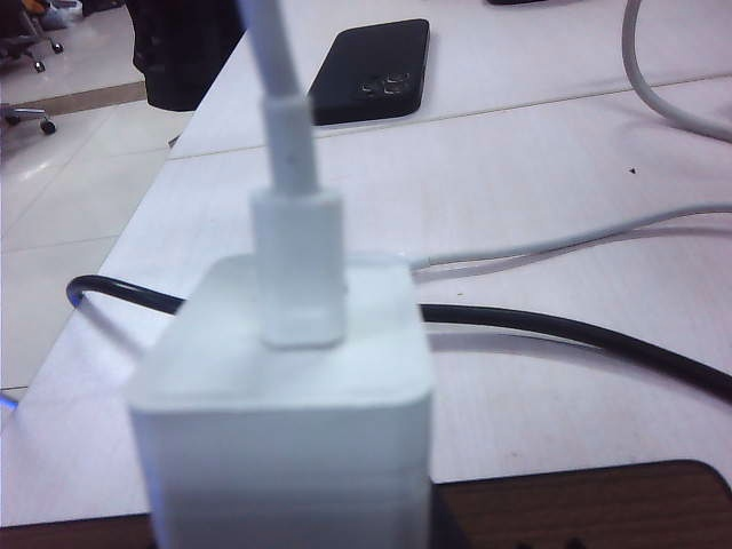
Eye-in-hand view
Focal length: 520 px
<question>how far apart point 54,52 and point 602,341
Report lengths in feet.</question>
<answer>Approximately 13.8 feet.</answer>
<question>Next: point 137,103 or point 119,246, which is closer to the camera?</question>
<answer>Point 119,246.</answer>
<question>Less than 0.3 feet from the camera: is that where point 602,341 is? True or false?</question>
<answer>False.</answer>
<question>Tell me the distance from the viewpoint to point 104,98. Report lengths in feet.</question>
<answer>Approximately 8.9 feet.</answer>
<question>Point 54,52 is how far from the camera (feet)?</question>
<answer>Approximately 11.3 feet.</answer>
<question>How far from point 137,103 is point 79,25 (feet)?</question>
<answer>Approximately 6.2 feet.</answer>
